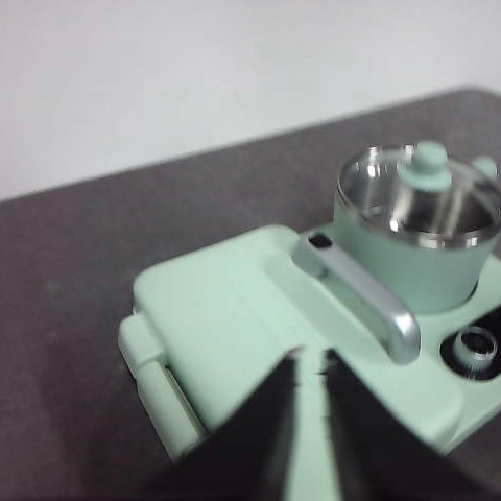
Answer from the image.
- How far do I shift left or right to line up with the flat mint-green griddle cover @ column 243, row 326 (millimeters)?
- left 55 millimeters
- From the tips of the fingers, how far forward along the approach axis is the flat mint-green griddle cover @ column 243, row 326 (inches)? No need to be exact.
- approx. 9 inches
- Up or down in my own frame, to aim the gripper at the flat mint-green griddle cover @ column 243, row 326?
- down
